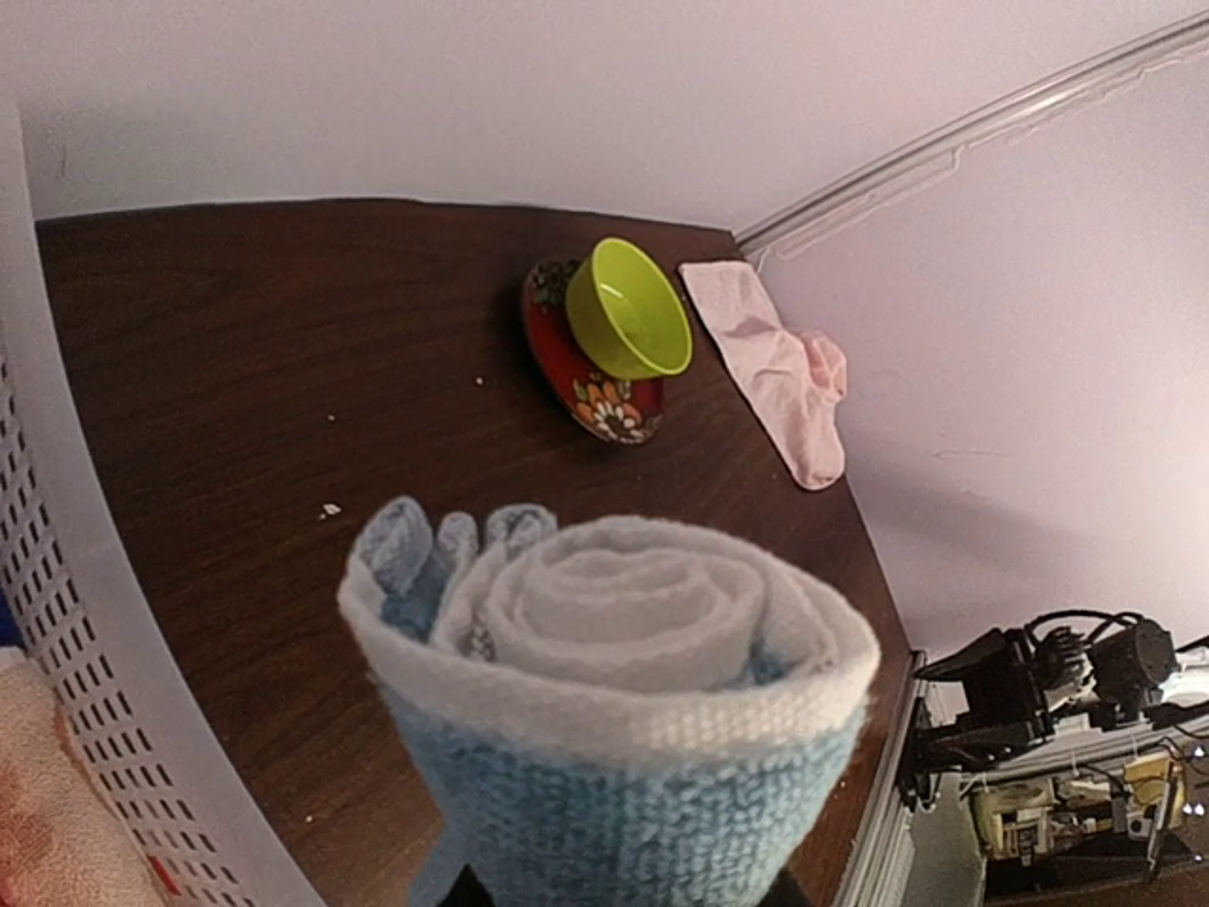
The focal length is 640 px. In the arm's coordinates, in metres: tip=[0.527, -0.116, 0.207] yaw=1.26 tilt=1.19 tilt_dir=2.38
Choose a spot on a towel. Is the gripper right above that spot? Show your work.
Towel: pixel (699, 751)
Spot straight below the gripper: (264, 781)
Gap right in the image ≈ -0.031 m (measured parallel to the ground, though from here the point appears right of the landing spot)
Gap up in the image ≈ 0.003 m
Image right, in the arm's axes = (cos(yaw), sin(yaw)) = (cos(1.26), sin(1.26)) = (0.306, 0.952)
Image up, in the arm's axes = (-sin(yaw), cos(yaw)) = (-0.952, 0.306)
Move = gap right × image right + gap up × image up = -0.031 × (0.306, 0.952) + 0.003 × (-0.952, 0.306) = (-0.012, -0.029) m
Goal = tip + move = (0.527, -0.116) + (-0.012, -0.029) = (0.515, -0.145) m
Distance to move = √((-0.012)² + (-0.029)²) = 0.031 m
Lined up (within 0.02 m)? 0.031 ≥ 0.02, so no
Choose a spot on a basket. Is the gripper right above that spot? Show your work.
Basket: pixel (68, 584)
Spot straight below the gripper: (264, 781)
Gap right in the image ≈ -0.091 m
Gap up in the image ≈ 0.033 m
Image right, in the arm's axes = (cos(yaw), sin(yaw)) = (cos(1.26), sin(1.26)) = (0.306, 0.952)
Image up, in the arm's axes = (-sin(yaw), cos(yaw)) = (-0.952, 0.306)
Move = gap right × image right + gap up × image up = -0.091 × (0.306, 0.952) + 0.033 × (-0.952, 0.306) = (-0.059, -0.077) m
Goal = tip + move = (0.527, -0.116) + (-0.059, -0.077) = (0.468, -0.193) m
Distance to move = √((-0.059)² + (-0.077)²) = 0.097 m
Lined up (within 0.02 m)? 0.097 ≥ 0.02, so no
